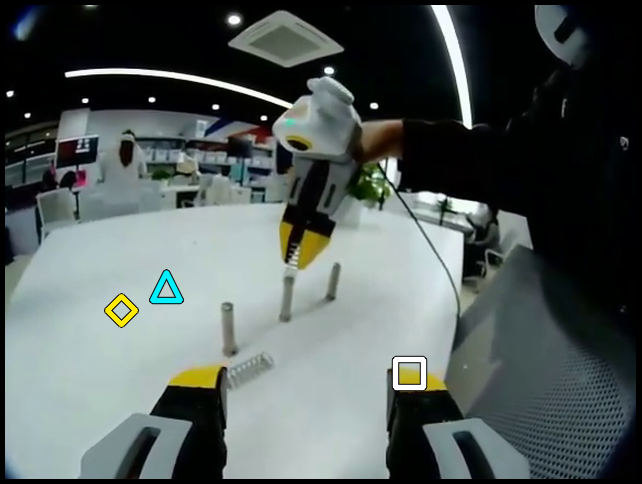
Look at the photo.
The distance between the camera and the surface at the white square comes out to 8.8 cm.
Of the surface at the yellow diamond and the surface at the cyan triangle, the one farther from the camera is the surface at the cyan triangle.
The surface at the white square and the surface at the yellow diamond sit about 33.9 cm from each other.
